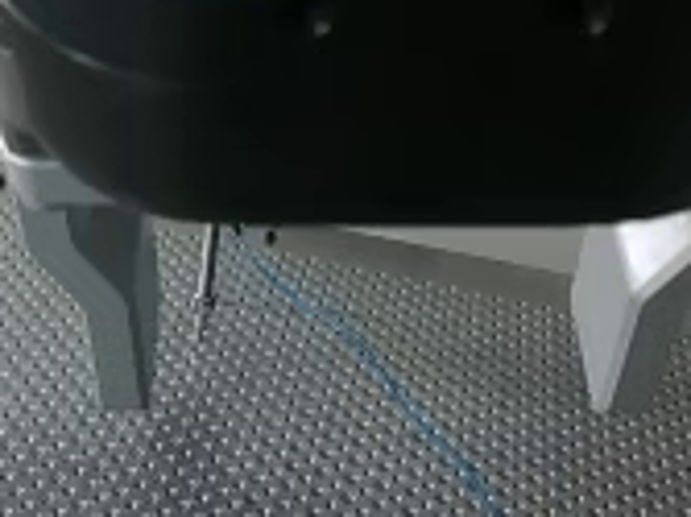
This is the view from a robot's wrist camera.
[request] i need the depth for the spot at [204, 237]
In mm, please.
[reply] ~1049 mm
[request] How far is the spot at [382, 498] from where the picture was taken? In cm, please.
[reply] ~80.4 cm
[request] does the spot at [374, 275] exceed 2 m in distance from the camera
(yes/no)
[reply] No
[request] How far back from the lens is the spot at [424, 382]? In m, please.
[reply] ~0.922 m
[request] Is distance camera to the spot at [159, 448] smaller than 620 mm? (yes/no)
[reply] No
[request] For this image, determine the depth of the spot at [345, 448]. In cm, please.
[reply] ~84.0 cm
